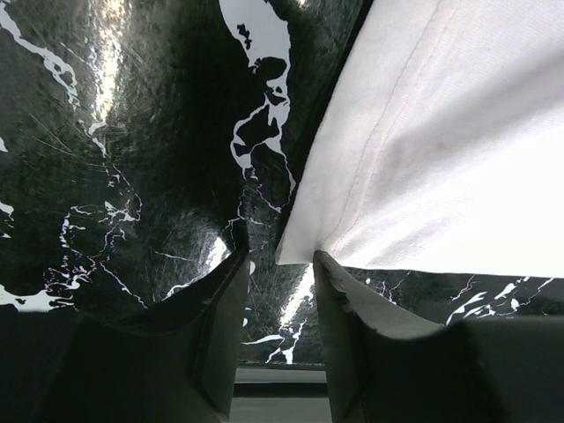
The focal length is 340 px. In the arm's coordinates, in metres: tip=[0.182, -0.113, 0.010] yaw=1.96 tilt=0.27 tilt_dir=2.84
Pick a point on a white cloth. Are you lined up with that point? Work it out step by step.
White cloth: at (434, 174)
Spot straight below the gripper: (277, 254)
Gap right in the picture ≈ 0.062 m
Gap up in the picture ≈ 0.038 m
Picture right, in the arm's axes = (cos(yaw), sin(yaw)) = (cos(1.96), sin(1.96)) = (-0.379, 0.925)
Picture up, in the arm's axes = (-sin(yaw), cos(yaw)) = (-0.925, -0.379)
Move = gap right × picture right + gap up × picture up = 0.062 × (-0.379, 0.925) + 0.038 × (-0.925, -0.379) = (-0.059, 0.043) m
Goal = tip + move = (0.182, -0.113) + (-0.059, 0.043) = (0.123, -0.070) m
Length of the move = √((-0.059)² + 0.043²) = 0.073 m
Lined up (within 0.02 m)? 0.073 ≥ 0.02, so no
